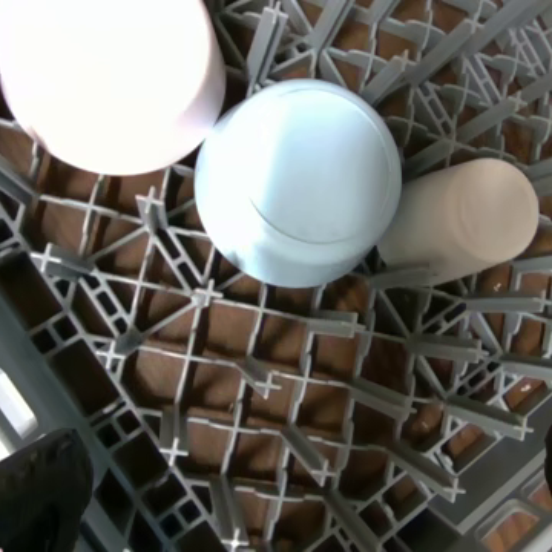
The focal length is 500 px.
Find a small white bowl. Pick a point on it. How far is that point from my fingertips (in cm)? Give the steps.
Where the fingertips would meet: pixel (305, 452), depth ≈ 9.5 cm
Small white bowl: pixel (298, 175), depth ≈ 25.2 cm
Ahead = object depth - fingertip depth = 25.2 - 9.5 = 15.7 cm
Right of the fingertips ≈ -0.5 cm
Down from the fingertips ≈ -8.5 cm
Distance = sqrt(ahead^2 + right^2 + down^2) = sqrt(15.7^2 + (-0.5)^2 + (-8.5)^2) = 17.9 cm
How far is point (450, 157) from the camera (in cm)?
36.3
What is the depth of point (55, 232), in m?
0.307
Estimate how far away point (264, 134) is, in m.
0.249
